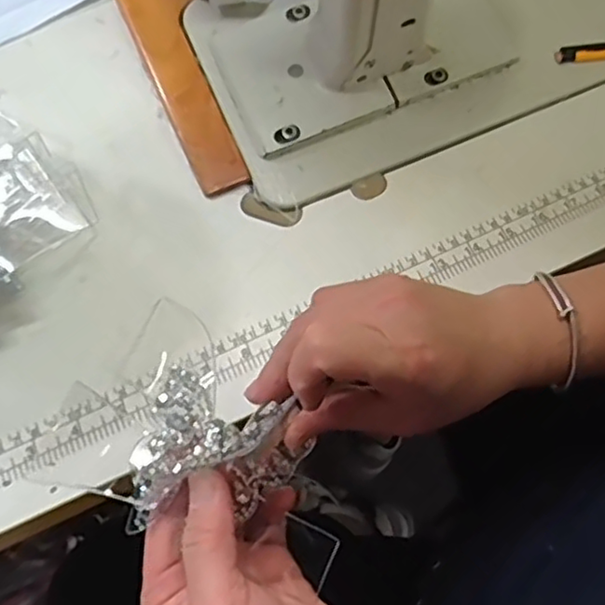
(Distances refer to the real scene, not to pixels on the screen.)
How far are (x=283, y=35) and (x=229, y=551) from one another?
1.109ft

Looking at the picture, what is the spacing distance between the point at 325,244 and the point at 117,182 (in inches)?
5.84

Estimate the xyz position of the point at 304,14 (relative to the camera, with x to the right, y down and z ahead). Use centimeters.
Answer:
(0.2, -20.7, 45.1)

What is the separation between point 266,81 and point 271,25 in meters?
0.046

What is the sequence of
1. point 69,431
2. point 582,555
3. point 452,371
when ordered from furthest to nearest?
point 69,431 > point 582,555 > point 452,371

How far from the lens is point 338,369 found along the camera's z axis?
26.0 cm

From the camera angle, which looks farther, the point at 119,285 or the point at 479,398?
the point at 119,285

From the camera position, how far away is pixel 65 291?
42.8cm

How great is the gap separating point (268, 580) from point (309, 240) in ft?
0.667

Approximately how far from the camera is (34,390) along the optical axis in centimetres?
40.9

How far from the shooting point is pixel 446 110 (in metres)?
0.441

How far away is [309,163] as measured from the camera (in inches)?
17.18

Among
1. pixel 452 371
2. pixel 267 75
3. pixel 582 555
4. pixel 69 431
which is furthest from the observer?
pixel 267 75

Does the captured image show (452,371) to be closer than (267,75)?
Yes

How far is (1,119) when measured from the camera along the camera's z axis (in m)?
0.470

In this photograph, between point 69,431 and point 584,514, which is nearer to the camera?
point 584,514

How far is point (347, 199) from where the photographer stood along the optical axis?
432mm

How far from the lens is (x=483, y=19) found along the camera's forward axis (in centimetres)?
44.4

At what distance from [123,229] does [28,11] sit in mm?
211

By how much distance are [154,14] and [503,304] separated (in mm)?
331

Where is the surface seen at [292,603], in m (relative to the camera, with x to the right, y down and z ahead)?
(-0.002, 0.132, 0.300)

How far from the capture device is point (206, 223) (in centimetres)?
43.4

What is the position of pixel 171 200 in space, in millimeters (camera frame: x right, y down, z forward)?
(-85, -69, 444)
